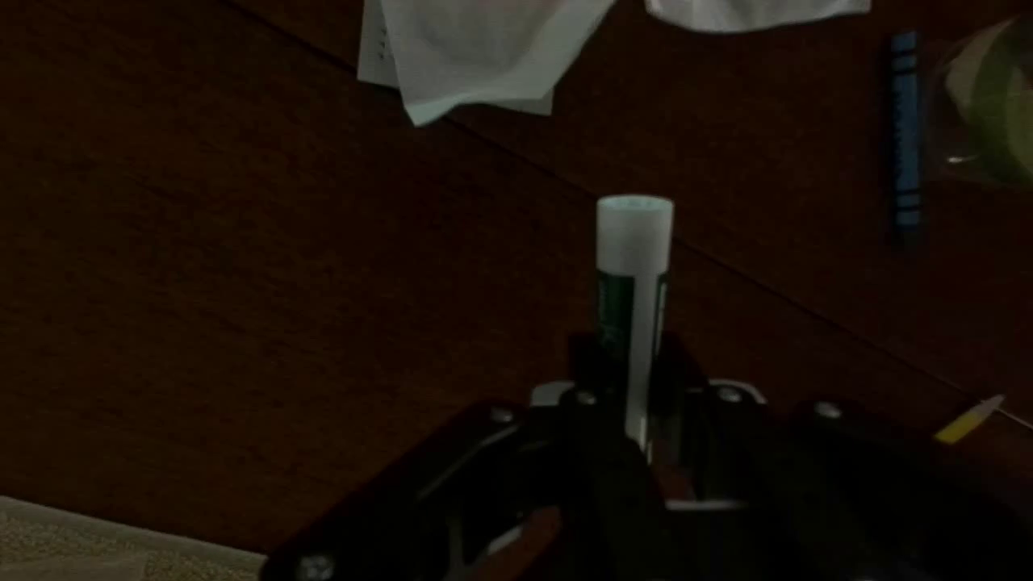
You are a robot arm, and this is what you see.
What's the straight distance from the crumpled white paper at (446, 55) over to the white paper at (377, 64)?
2.2cm

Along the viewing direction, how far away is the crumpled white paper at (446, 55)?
18.7cm

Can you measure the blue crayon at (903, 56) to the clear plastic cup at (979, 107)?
3.2cm

